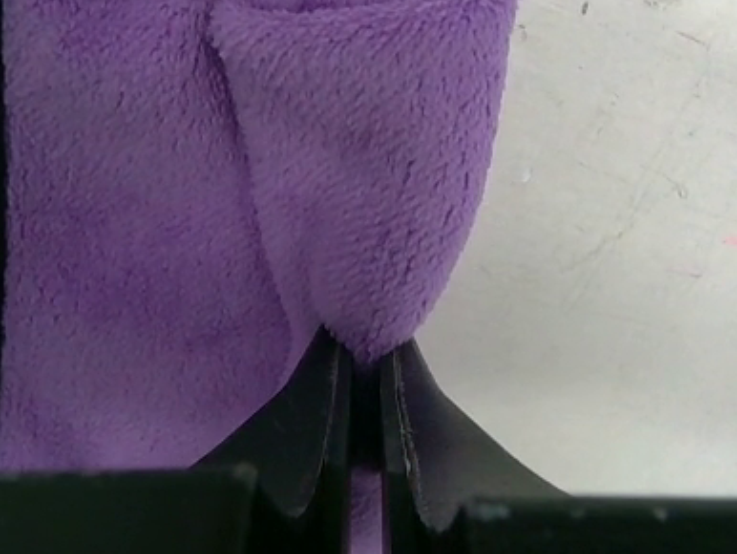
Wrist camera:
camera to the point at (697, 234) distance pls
18.6 centimeters
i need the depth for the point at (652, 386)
21.0 centimeters
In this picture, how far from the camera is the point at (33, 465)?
15.2 centimeters
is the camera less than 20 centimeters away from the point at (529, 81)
yes
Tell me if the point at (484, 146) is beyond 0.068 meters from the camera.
yes
